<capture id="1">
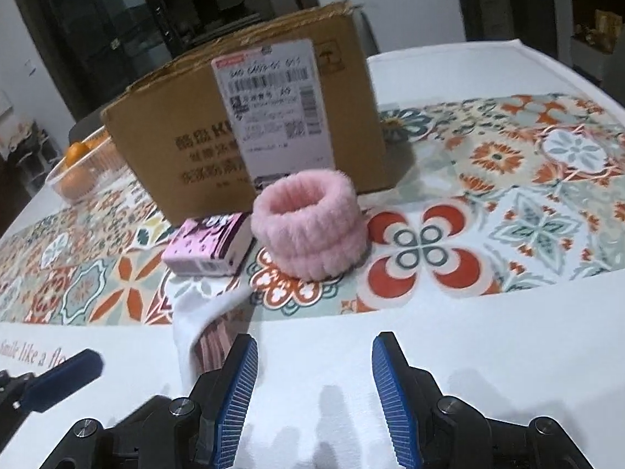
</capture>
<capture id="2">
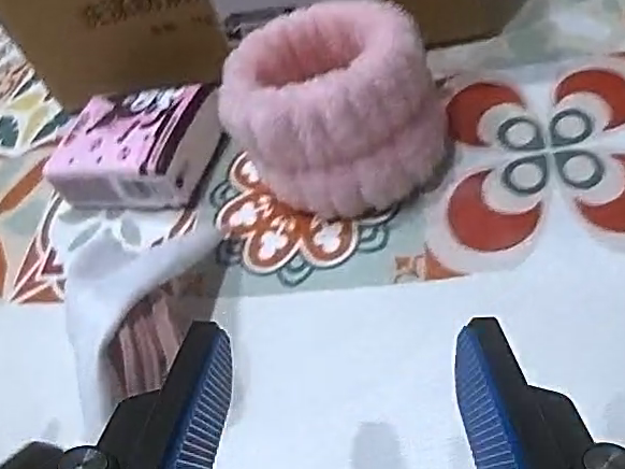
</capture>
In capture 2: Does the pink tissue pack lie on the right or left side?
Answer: left
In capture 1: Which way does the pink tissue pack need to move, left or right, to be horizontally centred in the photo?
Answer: right
